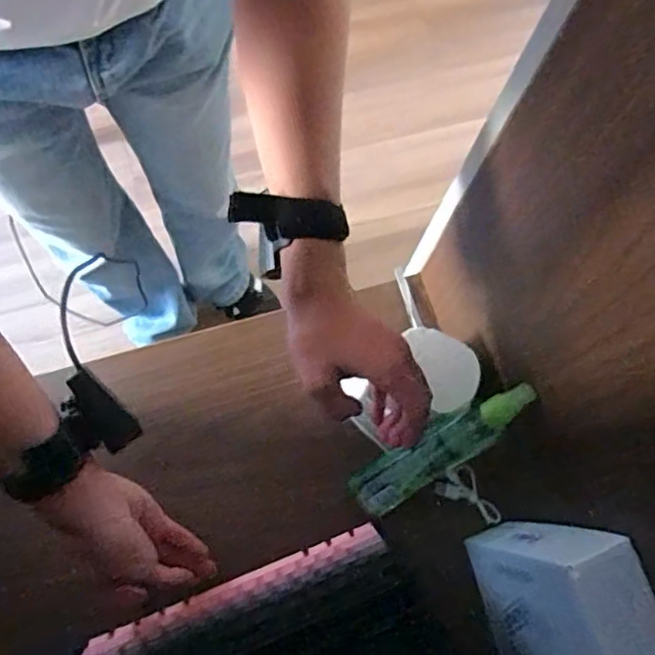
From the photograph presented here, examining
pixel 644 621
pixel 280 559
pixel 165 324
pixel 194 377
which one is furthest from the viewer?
pixel 165 324

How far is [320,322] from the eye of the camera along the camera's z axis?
421 millimetres

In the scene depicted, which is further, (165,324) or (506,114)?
(165,324)

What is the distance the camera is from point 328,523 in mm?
583

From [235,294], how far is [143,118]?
588 millimetres

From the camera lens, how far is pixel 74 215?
77.4cm

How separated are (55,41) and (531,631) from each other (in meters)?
0.637

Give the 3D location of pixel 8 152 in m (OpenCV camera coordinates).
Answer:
(-0.339, -0.186, 0.625)

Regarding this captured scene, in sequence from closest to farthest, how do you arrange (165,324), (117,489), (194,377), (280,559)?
(117,489), (280,559), (194,377), (165,324)

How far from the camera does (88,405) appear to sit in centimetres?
45.5

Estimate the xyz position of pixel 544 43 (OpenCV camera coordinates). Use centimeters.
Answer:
(12.3, -16.0, 33.3)

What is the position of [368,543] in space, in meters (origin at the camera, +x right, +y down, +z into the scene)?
(0.040, 0.207, 0.566)

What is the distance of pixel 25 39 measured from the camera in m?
0.499

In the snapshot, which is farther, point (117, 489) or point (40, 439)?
point (117, 489)

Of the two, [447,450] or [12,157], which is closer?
[447,450]

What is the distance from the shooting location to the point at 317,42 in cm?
38.0

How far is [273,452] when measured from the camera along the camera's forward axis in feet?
2.002

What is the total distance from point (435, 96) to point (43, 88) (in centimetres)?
126.5

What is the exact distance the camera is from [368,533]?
57.1 centimetres

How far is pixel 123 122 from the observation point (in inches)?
29.15

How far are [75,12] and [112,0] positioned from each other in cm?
3.2

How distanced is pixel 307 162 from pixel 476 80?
135.1 cm

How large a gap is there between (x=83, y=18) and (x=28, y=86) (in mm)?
103
